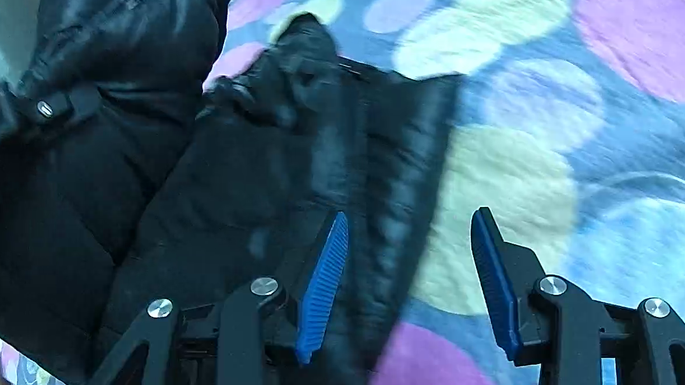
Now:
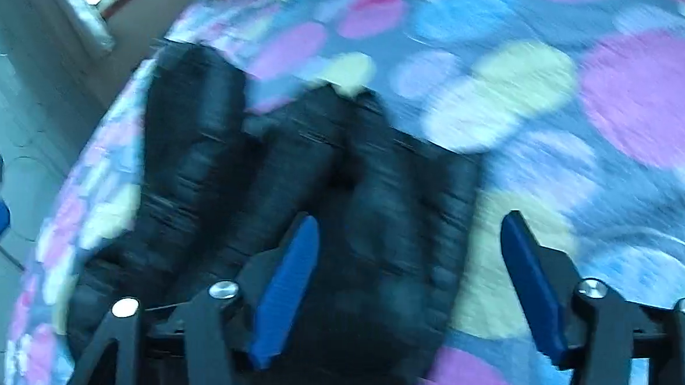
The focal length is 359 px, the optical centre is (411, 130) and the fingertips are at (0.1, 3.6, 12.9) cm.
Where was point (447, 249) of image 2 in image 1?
[402, 194]
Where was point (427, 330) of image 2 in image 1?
[369, 303]
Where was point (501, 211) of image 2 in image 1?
[480, 151]
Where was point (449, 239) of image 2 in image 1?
[406, 182]
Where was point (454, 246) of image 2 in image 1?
[413, 191]
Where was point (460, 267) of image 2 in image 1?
[424, 217]
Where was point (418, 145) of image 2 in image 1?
[379, 75]
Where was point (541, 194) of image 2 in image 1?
[533, 130]
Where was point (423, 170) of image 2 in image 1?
[376, 99]
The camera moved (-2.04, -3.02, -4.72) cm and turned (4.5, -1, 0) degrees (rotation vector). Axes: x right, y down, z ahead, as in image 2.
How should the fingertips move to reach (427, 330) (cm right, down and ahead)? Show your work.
Match in image 1: (369, 303)
Lens distortion: too large to triangulate
Estimated depth: about 17.5 cm
Right of the camera: about 0.9 cm
Down from the camera: about 11.0 cm
From the fingertips = (right, down, depth) - fingertips = (0.9, 11.0, 17.5) - (0.1, 3.6, 12.9) = (0.8, 7.4, 4.6) cm
Between the fingers? no
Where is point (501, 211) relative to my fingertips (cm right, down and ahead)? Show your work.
Match in image 1: (480, 151)
Lens distortion: too large to triangulate
Estimated depth: about 24.2 cm
Right of the camera: about 6.4 cm
Down from the camera: about 5.7 cm
From the fingertips = (right, down, depth) - fingertips = (6.4, 5.7, 24.2) - (0.1, 3.6, 12.9) = (6.3, 2.1, 11.3) cm
Between the fingers? no
